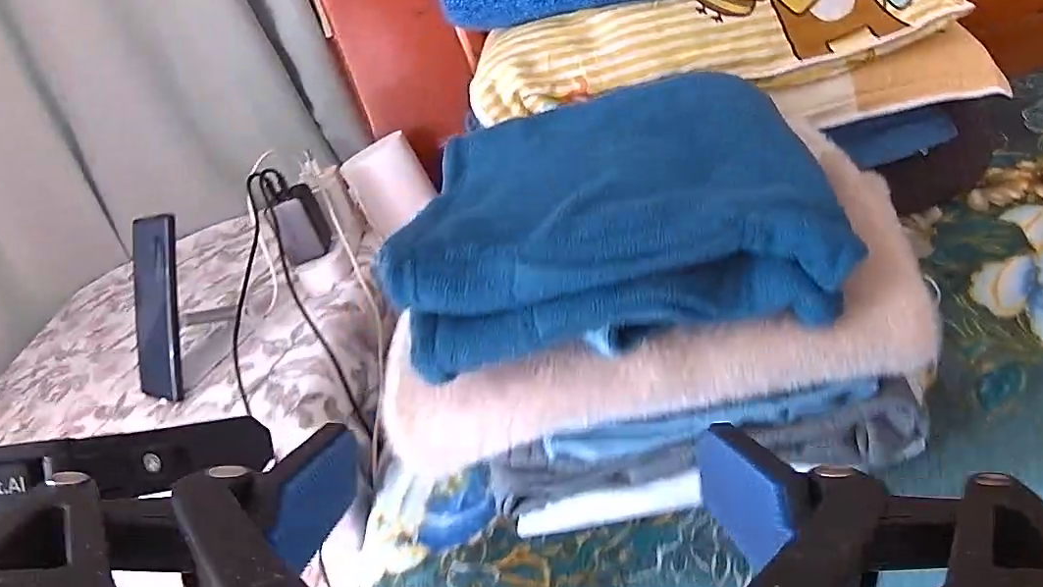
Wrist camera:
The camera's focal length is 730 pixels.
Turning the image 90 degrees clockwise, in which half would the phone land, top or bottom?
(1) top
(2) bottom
(1)
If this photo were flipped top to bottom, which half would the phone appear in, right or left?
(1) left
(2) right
(1)
